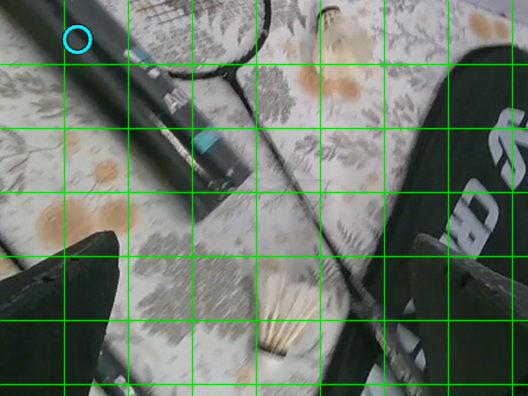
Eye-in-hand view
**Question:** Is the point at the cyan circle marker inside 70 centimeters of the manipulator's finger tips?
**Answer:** Yes.

